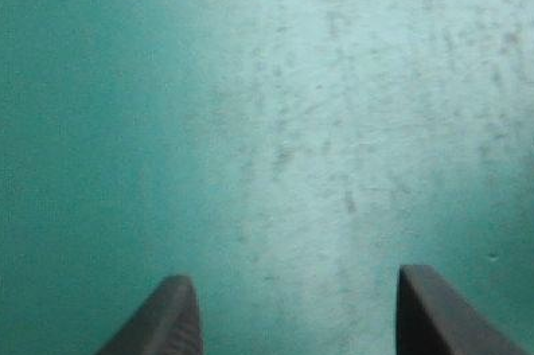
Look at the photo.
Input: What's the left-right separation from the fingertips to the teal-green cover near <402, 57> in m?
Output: right: 0.049 m
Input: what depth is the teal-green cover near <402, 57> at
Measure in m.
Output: about 0.287 m
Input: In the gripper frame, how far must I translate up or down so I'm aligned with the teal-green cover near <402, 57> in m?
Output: up: 0.006 m
